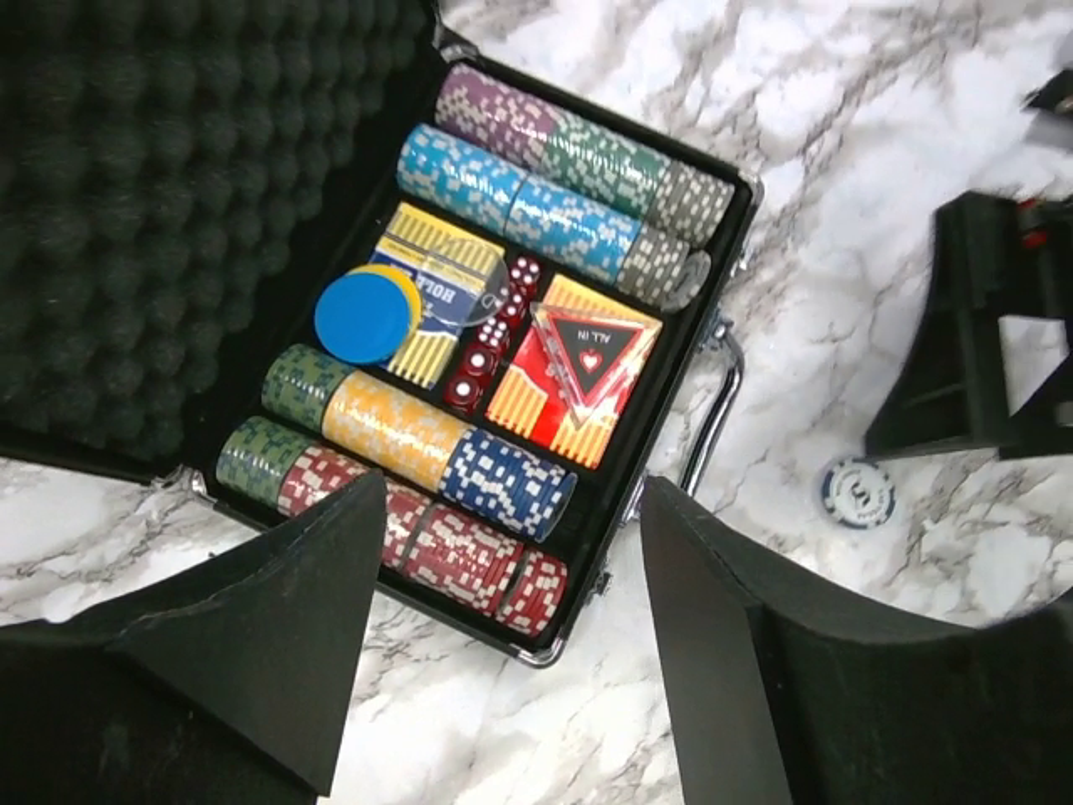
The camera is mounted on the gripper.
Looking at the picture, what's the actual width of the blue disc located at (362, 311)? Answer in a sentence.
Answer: Measured across, the blue disc located at (362, 311) comes to 49 mm.
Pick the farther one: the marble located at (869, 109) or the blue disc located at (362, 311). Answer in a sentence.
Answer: Looking at the marble located at (869, 109) and the blue disc located at (362, 311), the one further back is the marble.
